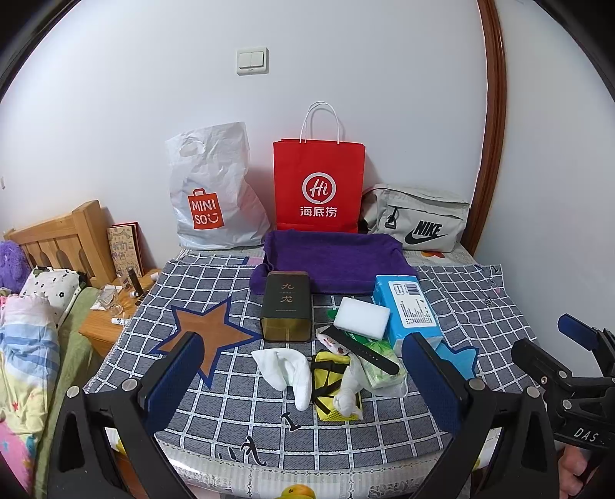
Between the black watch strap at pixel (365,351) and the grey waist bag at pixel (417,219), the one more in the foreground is the black watch strap.
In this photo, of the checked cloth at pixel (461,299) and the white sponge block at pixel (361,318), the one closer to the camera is the white sponge block.
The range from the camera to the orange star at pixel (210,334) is 39 cm.
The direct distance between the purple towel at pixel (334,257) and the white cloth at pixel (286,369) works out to 35 cm.
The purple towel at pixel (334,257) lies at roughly 60 cm from the camera.
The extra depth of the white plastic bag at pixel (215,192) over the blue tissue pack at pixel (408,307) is 12 cm.
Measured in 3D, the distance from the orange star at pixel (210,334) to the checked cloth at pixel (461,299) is 55 cm.
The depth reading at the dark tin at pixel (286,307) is 37 cm.
